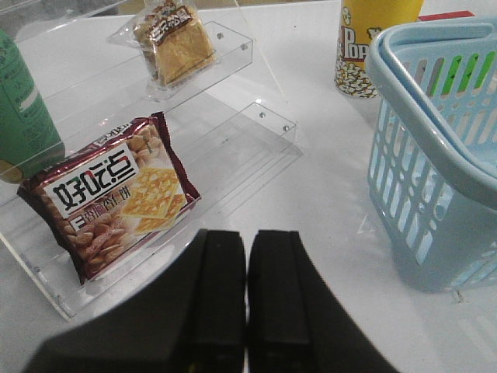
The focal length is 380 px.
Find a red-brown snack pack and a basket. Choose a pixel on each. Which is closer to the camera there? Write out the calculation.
Red-brown snack pack: pixel (121, 189), depth ≈ 36.7 cm
Basket: pixel (420, 182), depth ≈ 32.4 cm
Compare the depths: 32.4 < 36.7
Closer to the camera: basket
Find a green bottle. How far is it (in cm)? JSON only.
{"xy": [32, 145], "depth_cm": 33.4}
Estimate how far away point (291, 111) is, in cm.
58.9
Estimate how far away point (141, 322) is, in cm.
7.0
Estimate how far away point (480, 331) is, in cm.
35.6
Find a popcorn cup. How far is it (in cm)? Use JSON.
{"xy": [363, 19], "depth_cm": 51.2}
